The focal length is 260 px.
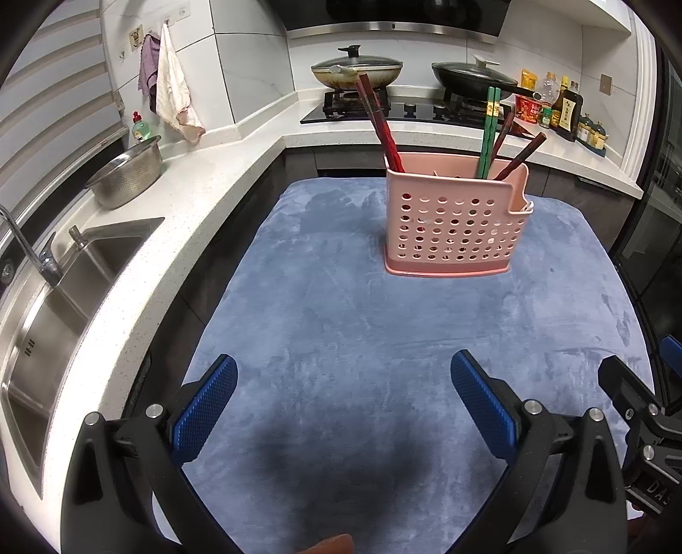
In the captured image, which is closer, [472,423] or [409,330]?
[472,423]

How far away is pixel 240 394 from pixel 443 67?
104.0 centimetres

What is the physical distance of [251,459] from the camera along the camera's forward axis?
206 millimetres

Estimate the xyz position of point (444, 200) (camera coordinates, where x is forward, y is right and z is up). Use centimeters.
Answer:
(25.2, 10.7, 8.0)

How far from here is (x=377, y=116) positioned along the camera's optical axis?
0.229 m

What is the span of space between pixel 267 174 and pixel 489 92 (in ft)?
1.715

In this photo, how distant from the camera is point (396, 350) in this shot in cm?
27.5

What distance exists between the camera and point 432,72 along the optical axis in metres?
0.850

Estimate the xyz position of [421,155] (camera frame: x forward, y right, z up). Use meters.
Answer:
(0.275, 0.094, 0.142)

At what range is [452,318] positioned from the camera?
0.960ft

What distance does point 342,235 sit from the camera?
40.8 cm

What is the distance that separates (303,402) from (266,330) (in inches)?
4.05

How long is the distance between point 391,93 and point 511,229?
101.1 centimetres

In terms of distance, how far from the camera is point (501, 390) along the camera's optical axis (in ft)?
0.242

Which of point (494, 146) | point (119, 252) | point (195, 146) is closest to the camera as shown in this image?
point (494, 146)

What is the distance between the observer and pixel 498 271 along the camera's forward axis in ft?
1.069

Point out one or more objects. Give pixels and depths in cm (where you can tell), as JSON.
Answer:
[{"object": "blue plush cloth", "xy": [362, 307], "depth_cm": 31.7}, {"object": "pink perforated plastic utensil caddy", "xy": [454, 222], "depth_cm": 27.2}, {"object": "steel sink", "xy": [56, 298]}]

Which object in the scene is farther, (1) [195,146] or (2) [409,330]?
(1) [195,146]
